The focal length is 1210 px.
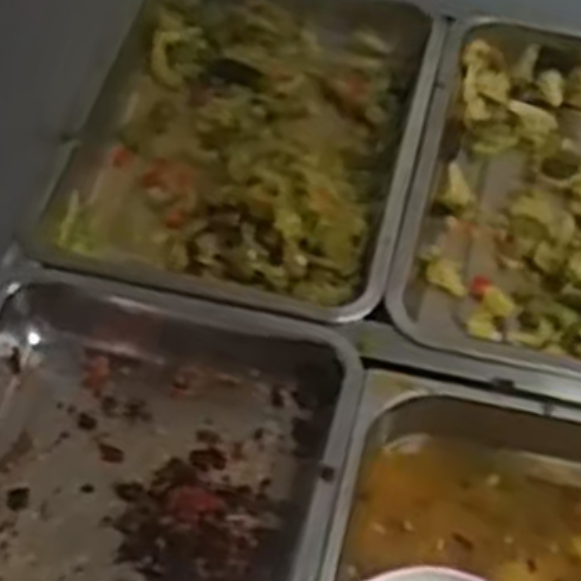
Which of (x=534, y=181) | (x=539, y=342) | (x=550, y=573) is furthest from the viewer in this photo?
(x=534, y=181)

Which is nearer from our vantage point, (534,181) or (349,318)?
(349,318)

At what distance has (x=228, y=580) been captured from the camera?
29.36 inches

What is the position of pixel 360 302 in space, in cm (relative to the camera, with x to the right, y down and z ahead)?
(4.8, 0.8, 83.7)

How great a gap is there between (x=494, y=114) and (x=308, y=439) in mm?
333

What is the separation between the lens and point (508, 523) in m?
0.79

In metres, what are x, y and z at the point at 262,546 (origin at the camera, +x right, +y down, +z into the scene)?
(-0.018, 0.162, 0.760)

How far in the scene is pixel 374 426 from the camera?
30.94 inches

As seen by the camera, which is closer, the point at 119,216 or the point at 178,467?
the point at 178,467

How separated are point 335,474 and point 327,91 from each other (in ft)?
1.25

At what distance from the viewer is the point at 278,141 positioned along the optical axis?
3.178 feet

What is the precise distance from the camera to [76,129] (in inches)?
36.19

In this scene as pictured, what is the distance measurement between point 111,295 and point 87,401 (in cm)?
7.9

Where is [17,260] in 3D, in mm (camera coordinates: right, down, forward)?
(-192, -21, 848)

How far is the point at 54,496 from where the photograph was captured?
0.79 metres

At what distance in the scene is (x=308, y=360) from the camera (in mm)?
836

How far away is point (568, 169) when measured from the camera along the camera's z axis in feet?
3.17

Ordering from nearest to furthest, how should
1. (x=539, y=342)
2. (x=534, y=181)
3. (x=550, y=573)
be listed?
(x=550, y=573) → (x=539, y=342) → (x=534, y=181)

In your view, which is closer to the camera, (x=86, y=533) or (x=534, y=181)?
(x=86, y=533)

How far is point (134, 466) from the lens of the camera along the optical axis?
80.0 cm

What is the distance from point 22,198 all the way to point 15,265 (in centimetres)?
6.5

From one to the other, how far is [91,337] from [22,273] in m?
0.07

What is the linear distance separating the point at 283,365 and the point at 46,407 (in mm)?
166
